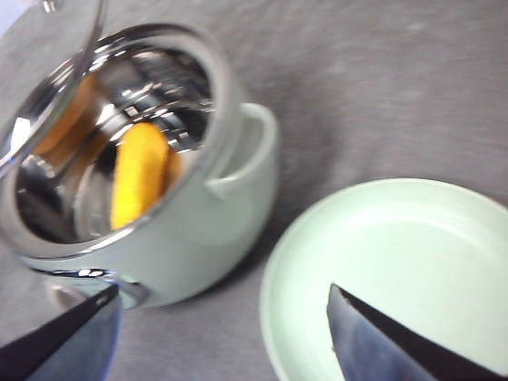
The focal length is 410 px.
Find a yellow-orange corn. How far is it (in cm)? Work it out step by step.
Location: (138, 172)
Opposite edges: (114, 173), (165, 181)
Span in the image = √((165 − 114)² + (181 − 173)²) = 52 px
Real span ≈ 4.7 cm
Depth = focal length × real span ÷ span in the image = 410 × 4.7 ÷ 52 = 37.1 cm
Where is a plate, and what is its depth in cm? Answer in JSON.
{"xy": [399, 290], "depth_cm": 31.0}
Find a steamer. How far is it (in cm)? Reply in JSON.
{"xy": [191, 226], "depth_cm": 29.5}
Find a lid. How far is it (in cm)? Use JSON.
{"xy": [14, 118], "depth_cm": 40.4}
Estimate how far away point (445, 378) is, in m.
0.078
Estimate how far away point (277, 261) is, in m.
0.344
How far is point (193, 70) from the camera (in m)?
0.354
